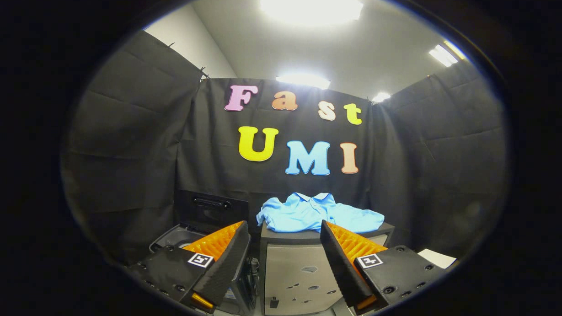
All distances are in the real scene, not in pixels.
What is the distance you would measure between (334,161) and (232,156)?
844mm

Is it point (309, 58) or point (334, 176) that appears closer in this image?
point (334, 176)

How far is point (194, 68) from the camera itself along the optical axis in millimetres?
997

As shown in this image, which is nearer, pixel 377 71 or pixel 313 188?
pixel 313 188

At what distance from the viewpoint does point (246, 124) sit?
47.89 inches

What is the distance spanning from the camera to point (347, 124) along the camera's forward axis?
1253 millimetres

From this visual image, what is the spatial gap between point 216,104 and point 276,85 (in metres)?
0.601

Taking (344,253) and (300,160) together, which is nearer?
(344,253)

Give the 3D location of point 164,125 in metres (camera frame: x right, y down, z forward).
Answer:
(-0.860, -0.282, 0.835)

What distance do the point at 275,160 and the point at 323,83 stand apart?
2061 millimetres

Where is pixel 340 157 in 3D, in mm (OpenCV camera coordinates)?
(508, -8, 1205)

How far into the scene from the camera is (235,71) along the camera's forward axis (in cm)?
223.9

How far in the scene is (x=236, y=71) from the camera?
2238 mm

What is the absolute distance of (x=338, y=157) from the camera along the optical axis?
1206mm

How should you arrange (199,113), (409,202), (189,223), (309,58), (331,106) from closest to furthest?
(189,223)
(409,202)
(199,113)
(331,106)
(309,58)

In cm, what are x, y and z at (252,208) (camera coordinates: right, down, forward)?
(-22.9, 44.6, 109.2)

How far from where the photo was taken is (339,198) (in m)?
1.148

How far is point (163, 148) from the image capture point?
0.843 meters

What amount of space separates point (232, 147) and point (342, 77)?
7.455 ft

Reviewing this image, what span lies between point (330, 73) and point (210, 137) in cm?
223.1

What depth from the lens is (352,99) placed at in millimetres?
1313

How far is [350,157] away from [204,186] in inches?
48.47

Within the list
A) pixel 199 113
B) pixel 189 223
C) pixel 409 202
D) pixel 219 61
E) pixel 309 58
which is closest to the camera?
pixel 189 223
